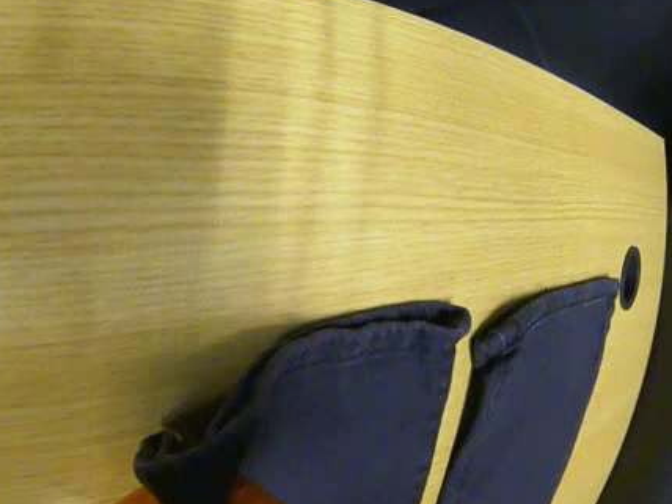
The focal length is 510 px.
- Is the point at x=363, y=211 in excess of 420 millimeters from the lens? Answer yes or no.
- no
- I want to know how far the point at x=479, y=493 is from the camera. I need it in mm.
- approx. 255 millimeters
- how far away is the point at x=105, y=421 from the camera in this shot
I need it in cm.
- approx. 12.4 centimeters
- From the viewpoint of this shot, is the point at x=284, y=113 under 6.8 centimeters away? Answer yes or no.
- no
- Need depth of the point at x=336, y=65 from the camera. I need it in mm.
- approx. 160 millimeters
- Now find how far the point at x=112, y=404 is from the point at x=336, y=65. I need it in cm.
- approx. 14.1 centimeters
